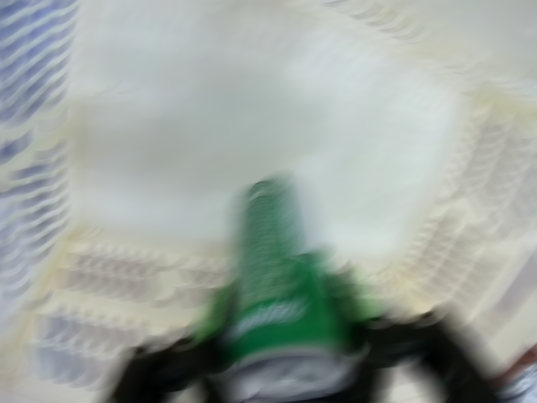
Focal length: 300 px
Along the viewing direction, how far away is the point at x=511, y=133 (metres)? 0.207
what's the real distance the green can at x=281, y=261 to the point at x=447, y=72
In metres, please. 0.246
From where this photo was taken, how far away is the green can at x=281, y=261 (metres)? 0.131
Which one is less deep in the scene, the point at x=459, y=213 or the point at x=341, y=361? point at x=341, y=361
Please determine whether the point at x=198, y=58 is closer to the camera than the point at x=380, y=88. yes
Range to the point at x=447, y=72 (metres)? 0.236
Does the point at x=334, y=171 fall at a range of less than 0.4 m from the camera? yes
